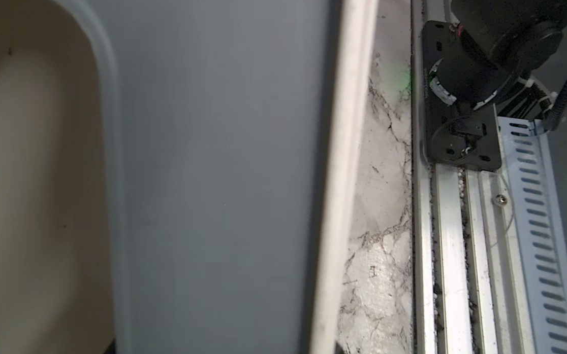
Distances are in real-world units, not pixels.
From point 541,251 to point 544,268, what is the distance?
0.015m

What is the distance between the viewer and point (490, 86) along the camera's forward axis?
0.397 metres

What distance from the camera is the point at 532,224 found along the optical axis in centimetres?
38.7

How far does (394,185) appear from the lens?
1.252 ft

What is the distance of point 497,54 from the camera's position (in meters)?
0.332

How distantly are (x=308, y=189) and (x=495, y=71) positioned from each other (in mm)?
391

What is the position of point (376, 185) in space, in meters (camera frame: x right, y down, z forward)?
(0.091, 0.007, 0.378)

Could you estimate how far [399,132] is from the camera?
1.343 feet

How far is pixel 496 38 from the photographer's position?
0.322 metres

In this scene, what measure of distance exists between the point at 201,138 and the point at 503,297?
14.79 inches

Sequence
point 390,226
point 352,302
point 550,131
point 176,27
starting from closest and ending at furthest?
point 176,27 < point 352,302 < point 390,226 < point 550,131

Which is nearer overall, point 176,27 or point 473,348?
point 176,27

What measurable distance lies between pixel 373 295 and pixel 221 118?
1.033ft

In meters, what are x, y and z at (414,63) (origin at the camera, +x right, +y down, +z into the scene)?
(0.156, -0.133, 0.451)

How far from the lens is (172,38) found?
0.045 metres

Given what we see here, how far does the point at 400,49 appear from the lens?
0.461m

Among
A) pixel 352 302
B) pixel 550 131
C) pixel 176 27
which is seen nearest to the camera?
pixel 176 27

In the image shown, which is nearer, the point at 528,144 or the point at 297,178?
the point at 297,178

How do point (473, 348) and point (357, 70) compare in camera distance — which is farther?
point (473, 348)

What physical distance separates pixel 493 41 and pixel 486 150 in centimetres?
11.7

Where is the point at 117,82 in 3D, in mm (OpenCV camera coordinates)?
(-24, -13, 44)

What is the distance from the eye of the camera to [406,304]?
33.6 cm

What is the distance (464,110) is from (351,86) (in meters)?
0.410
